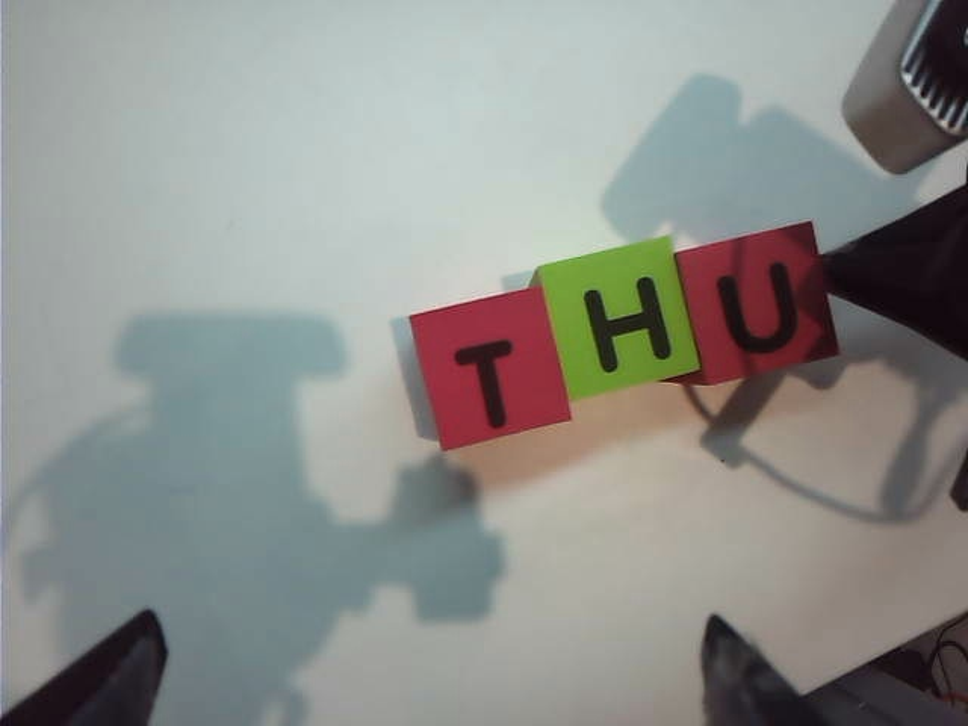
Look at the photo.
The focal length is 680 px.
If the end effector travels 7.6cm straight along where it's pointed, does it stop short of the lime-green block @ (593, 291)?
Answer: Yes.
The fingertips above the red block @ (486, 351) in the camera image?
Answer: No.
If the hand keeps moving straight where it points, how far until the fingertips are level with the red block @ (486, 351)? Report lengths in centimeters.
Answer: 15.0cm.
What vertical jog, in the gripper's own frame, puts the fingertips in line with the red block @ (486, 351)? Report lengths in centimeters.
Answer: Down: 3.4cm.
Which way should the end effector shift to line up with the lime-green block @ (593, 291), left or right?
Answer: Right.
